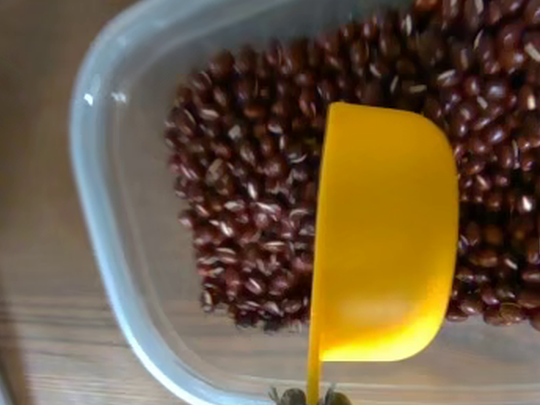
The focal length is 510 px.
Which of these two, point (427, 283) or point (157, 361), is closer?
point (427, 283)

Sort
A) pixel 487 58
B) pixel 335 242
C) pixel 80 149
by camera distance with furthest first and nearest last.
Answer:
pixel 80 149, pixel 487 58, pixel 335 242

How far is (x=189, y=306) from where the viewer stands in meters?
0.246

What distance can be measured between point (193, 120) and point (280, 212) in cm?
4.0

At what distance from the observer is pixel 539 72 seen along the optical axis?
0.117m

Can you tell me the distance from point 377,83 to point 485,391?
12.3 centimetres

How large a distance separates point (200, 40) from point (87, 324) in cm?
20.0

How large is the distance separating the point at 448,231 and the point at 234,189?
0.249 ft

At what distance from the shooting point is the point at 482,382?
18.0 centimetres

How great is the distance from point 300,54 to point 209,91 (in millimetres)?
31

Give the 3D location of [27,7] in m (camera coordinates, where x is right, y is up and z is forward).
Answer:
(-0.116, 0.094, 0.264)

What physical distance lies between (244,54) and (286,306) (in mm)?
78

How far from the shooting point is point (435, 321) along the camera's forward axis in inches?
4.11

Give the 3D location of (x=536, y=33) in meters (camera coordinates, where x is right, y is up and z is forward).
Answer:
(0.062, 0.040, 0.115)

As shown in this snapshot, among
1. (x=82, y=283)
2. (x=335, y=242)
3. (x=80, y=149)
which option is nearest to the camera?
(x=335, y=242)

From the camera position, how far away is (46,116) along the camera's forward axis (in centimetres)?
27.1

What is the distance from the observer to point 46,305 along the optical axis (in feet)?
0.985

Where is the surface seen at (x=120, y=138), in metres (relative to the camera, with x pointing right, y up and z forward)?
(-0.043, 0.018, 0.154)

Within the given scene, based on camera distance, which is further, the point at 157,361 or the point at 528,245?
the point at 157,361

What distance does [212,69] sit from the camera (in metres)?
0.153

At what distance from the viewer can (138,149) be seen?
165 millimetres

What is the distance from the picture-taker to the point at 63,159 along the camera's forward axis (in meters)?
0.271
